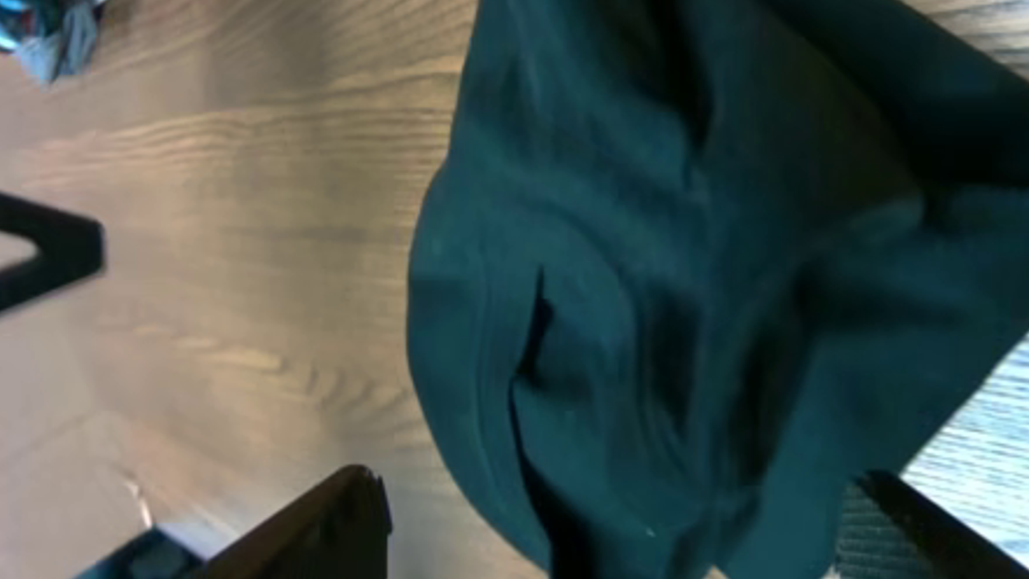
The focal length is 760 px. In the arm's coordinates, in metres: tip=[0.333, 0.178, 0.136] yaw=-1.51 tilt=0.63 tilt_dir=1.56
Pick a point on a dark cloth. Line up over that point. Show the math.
Dark cloth: at (766, 208)
Going straight down, the gripper lands at: (892, 237)
Gap right in the picture ≈ -0.025 m
Gap up in the picture ≈ 0.008 m
Picture right, in the arm's axes = (cos(yaw), sin(yaw)) = (cos(-1.51), sin(-1.51)) = (0.061, -0.998)
Picture up, in the arm's axes = (-sin(yaw), cos(yaw)) = (0.998, 0.061)
Move = gap right * picture right + gap up * picture up = -0.025 * (0.061, -0.998) + 0.008 * (0.998, 0.061) = (0.006, 0.025) m
Target = tip + move = (0.333, 0.178) + (0.006, 0.025) = (0.339, 0.203) m
Distance to move = sqrt(0.006^2 + 0.025^2) = 0.026 m
Lined up already (within 0.02 m)? 0.026 >= 0.02, so no
